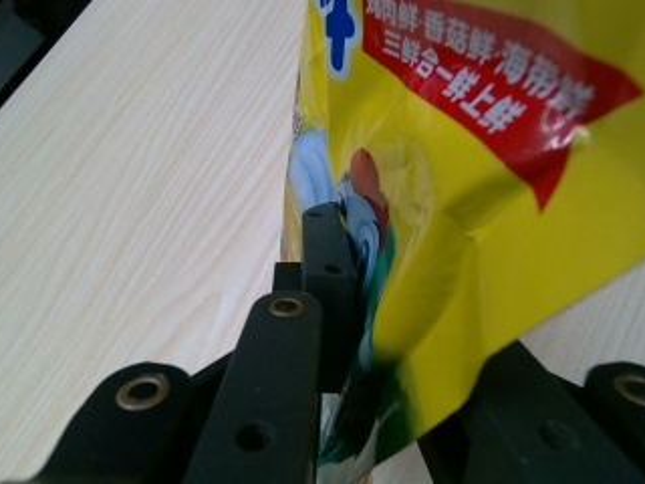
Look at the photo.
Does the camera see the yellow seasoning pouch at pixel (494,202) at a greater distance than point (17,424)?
nope

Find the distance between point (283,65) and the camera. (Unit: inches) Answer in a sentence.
Measured from the camera, point (283,65) is 11.1 inches away.

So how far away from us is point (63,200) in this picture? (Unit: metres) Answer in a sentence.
The distance from the camera to point (63,200) is 0.310 metres.

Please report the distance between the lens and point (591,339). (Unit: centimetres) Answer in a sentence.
In camera coordinates, point (591,339) has a depth of 15.2 centimetres.

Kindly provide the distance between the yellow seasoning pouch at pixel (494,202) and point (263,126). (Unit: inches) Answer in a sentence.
The estimated distance from point (263,126) to the yellow seasoning pouch at pixel (494,202) is 8.8 inches.

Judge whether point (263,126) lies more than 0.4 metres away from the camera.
nope

